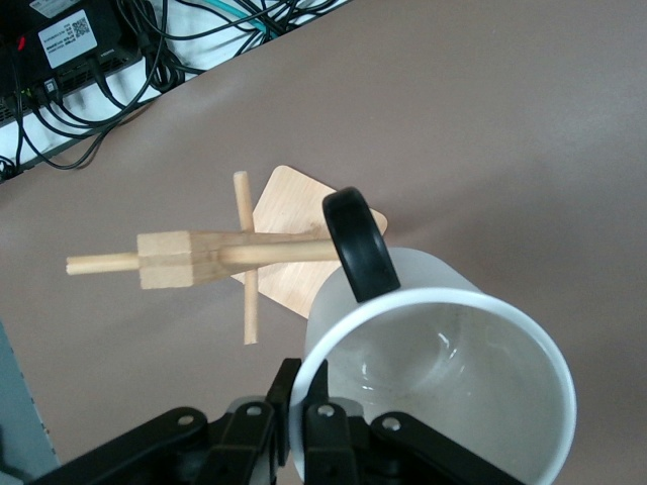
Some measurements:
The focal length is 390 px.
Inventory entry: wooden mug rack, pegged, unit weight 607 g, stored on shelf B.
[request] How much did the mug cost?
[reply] The photo can't tell me its price.
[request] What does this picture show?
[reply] A black gripper is at a white mug with a black handle, beside a wooden rack with pegs on a brownish surface, with a black device and tangled cables in the corner.
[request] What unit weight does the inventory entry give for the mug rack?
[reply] 607 g
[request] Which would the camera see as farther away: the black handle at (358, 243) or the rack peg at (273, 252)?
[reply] The rack peg
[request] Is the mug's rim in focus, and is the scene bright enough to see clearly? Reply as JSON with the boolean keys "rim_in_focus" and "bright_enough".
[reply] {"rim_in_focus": true, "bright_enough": true}
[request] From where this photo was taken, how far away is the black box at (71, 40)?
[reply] 21.7 in
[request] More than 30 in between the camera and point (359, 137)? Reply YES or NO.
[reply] NO
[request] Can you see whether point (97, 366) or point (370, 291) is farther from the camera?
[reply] Point (97, 366)
